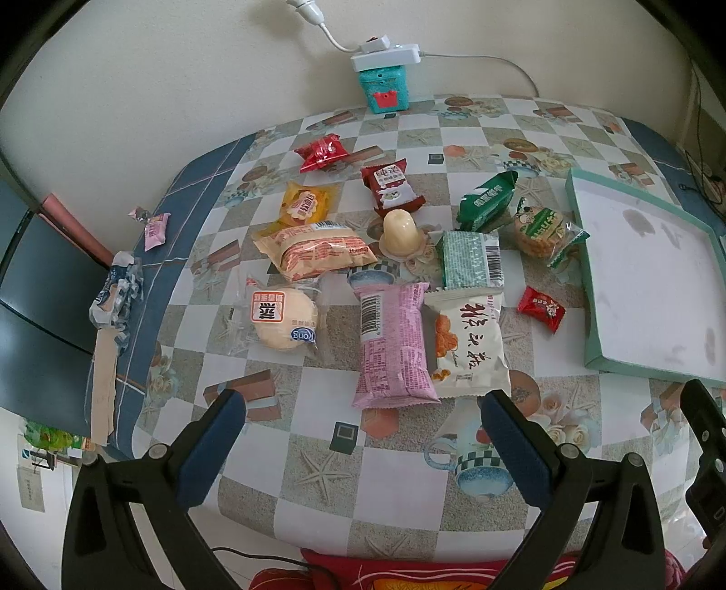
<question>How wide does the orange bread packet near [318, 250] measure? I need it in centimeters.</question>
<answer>Around 4.7 cm</answer>
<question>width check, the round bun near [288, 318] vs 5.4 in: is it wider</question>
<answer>Nope</answer>
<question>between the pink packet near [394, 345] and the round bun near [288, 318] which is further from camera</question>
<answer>The round bun</answer>
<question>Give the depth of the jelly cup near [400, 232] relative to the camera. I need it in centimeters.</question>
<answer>Around 24.2 cm</answer>
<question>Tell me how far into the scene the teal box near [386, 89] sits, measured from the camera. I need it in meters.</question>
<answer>Around 0.358 m</answer>
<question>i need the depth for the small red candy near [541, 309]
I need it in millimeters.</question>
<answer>Around 193 mm</answer>
